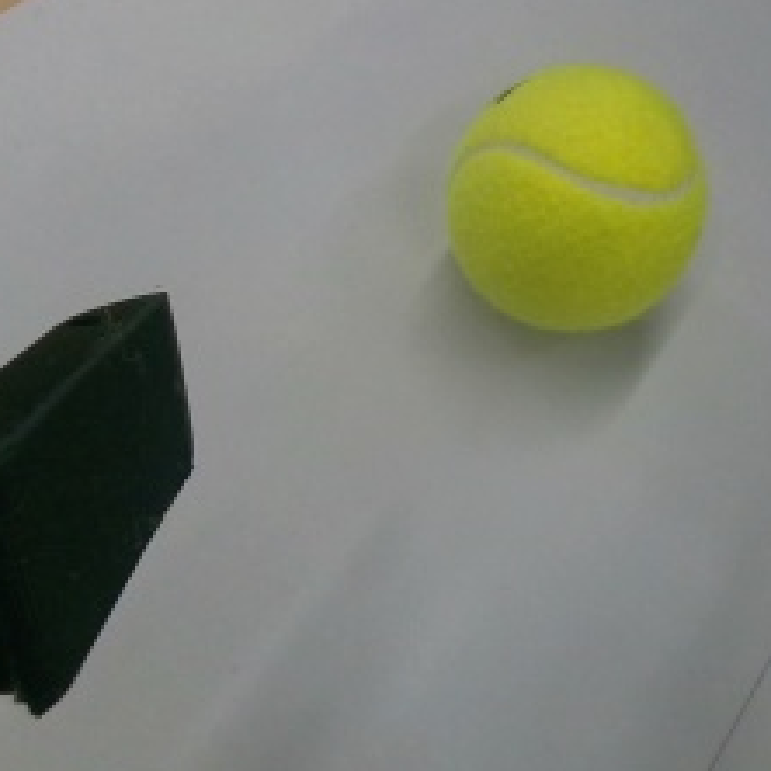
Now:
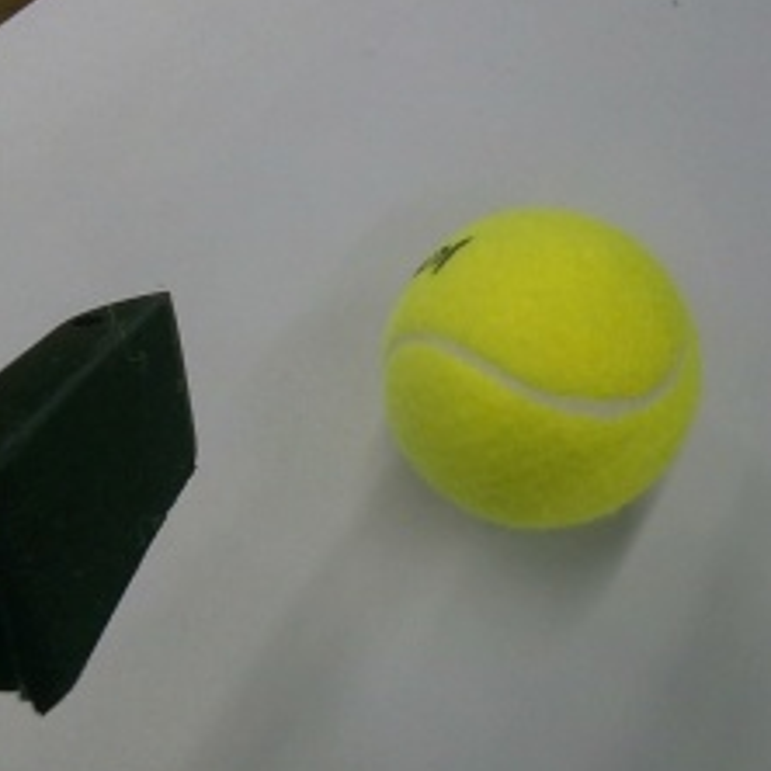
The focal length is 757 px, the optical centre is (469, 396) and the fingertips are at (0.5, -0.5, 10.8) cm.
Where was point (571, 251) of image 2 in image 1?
[608, 79]
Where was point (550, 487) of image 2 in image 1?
[585, 265]
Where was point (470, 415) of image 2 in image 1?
[525, 198]
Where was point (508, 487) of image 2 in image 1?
[551, 266]
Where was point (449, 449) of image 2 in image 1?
[505, 231]
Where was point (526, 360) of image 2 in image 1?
[572, 152]
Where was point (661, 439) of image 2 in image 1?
[675, 237]
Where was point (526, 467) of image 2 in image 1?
[567, 242]
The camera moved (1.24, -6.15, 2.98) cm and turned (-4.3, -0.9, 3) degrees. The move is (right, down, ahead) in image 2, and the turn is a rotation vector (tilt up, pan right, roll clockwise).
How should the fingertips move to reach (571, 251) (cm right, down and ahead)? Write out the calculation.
In image 1: (608, 79)
Lens distortion: small
Corrected for the turn = (608, 79) rotated by (4.3, 0.9, -3) degrees = (607, 1)
Shift in y = 1 − 251 = -250 px
Pixels from centre = 1 − 396 = -395 px
Depth = (focal length × move down − pixels from centre × move ahead) / shift = (757 × (-6.15) − (-395) × 2.98) / (-250) = (-4655.55 − (-1177.1)) / (-250) = -3478.45 / (-250) = 13.9 cm
Right of the camera = (x − centre x) × depth / focal length = (571 − 469) × 13.9 / 757 = 1.9 cm
Down from the camera = (y − centre y) × depth / focal length = (251 − 396) × 13.9 / 757 = -2.7 cm
From the fingertips = (right, down, depth) − fingertips = (1.9, -2.7, 13.9) − (0.5, -0.5, 10.8) = (1.4, -2.2, 3.1) cm
Would closing now pinch that exact spot? no
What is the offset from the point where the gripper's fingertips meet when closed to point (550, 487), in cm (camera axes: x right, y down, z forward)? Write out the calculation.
In image 1: (585, 265)
Lens distortion: small
Corrected for the turn = (585, 265) rotated by (4.3, 0.9, -3) degrees = (591, 199)
Shift in y = 199 − 487 = -288 px
Pixels from centre = 199 − 396 = -197 px
Depth = (focal length × move down − pixels from centre × move ahead) / shift = (757 × (-6.15) − (-197) × 2.98) / (-288) = (-4655.55 − (-587.06)) / (-288) = -4068.49 / (-288) = 14.1 cm
Right of the camera = (x − centre x) × depth / focal length = (550 − 469) × 14.1 / 757 = 1.5 cm
Down from the camera = (y − centre y) × depth / focal length = (487 − 396) × 14.1 / 757 = 1.7 cm
From the fingertips = (right, down, depth) − fingertips = (1.5, 1.7, 14.1) − (0.5, -0.5, 10.8) = (1.0, 2.2, 3.3) cm
Would closing now pinch that exact spot? no
